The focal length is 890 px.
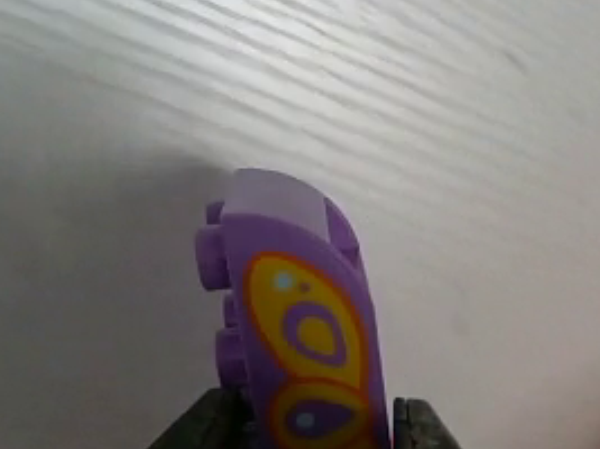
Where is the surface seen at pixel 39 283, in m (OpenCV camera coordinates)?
(-0.052, 0.012, 0.179)

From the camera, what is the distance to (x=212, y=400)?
137 mm

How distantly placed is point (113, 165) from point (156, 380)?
0.046 m

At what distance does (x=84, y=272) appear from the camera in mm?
180

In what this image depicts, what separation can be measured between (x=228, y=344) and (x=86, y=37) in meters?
0.071

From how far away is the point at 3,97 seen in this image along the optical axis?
0.172m

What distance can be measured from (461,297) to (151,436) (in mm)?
76

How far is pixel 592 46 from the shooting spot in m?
0.195

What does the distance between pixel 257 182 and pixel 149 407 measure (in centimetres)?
6.5

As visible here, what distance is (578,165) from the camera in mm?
200

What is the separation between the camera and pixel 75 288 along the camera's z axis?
18.0cm

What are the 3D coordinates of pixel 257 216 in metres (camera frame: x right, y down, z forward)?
(-0.006, -0.001, 0.134)

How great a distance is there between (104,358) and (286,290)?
0.067 metres

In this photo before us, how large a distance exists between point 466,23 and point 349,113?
0.031 metres

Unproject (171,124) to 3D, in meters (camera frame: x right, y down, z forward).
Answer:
(-0.025, -0.019, 0.179)

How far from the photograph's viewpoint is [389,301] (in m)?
0.196

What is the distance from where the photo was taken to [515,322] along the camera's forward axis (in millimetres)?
204

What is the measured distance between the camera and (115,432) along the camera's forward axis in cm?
18.7

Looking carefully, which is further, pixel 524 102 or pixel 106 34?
pixel 524 102
